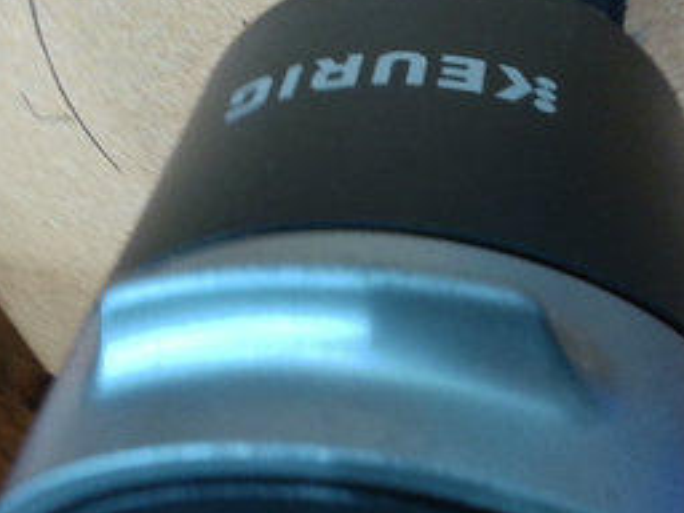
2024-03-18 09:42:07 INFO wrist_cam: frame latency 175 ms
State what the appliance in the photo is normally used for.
Brewing coffee
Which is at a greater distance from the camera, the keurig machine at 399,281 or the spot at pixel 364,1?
I think the spot at pixel 364,1.
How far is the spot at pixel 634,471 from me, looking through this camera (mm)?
Maybe 89 millimetres.
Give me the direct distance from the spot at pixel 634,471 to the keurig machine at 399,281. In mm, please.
Somewhere around 33 millimetres.
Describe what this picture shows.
A close-up from above shows a dark Keurig appliance with a silvery handle, its brand name appearing upside down, on a light tan surface.
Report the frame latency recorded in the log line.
The recorded frame latency is 175 ms.
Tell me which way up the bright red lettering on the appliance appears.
Upside down, but it's light grey, not red.
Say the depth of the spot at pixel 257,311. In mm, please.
It's about 91 millimetres away.
